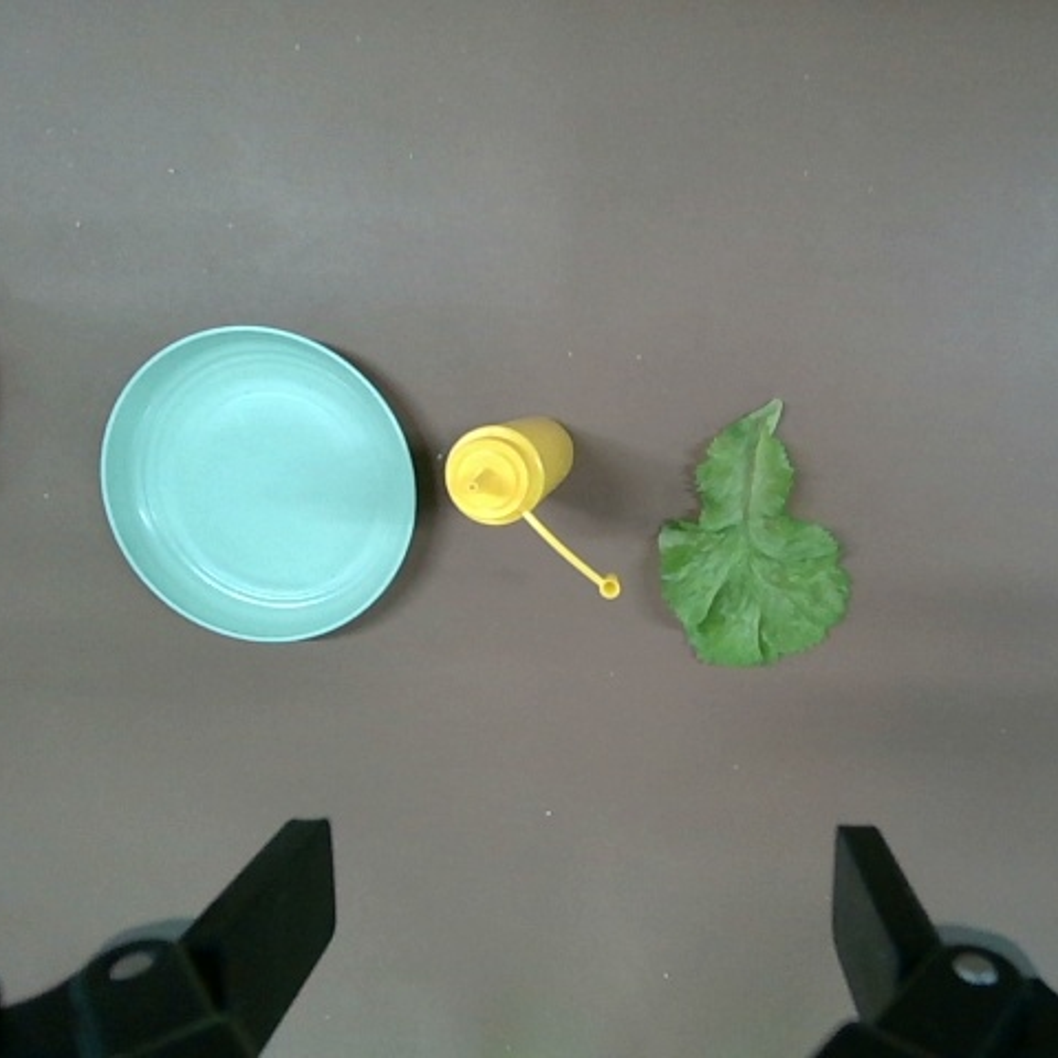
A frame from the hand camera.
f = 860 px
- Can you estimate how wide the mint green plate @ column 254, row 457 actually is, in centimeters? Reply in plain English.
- The width across the mint green plate @ column 254, row 457 works out to 20 centimeters.
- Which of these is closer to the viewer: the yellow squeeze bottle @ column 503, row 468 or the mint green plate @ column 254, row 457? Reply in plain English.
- Measured from the camera, the closer of the yellow squeeze bottle @ column 503, row 468 and the mint green plate @ column 254, row 457 is the yellow squeeze bottle.
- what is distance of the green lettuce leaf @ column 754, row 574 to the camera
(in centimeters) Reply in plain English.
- From where the picture was taken, the green lettuce leaf @ column 754, row 574 is about 55 centimeters away.
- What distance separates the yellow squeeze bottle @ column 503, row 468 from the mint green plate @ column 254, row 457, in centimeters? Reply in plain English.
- The distance of the yellow squeeze bottle @ column 503, row 468 from the mint green plate @ column 254, row 457 is about 24 centimeters.
